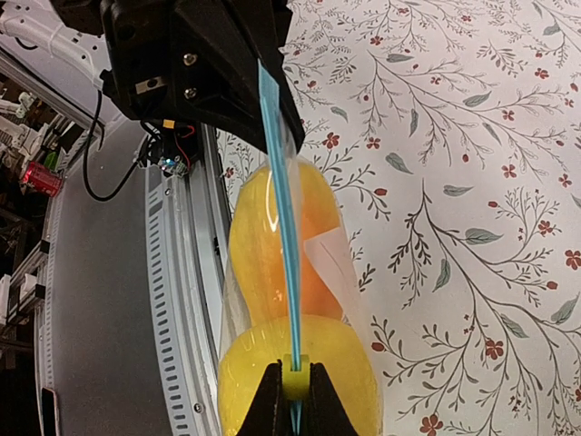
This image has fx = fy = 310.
Is the gripper's aim off the longer orange-yellow fruit at (255,231) by no more than 1 cm? Return a boolean.
Answer:
False
would 14 cm of forward travel leave the gripper short of the longer orange-yellow fruit at (255,231)
Return a boolean.
Answer:
False
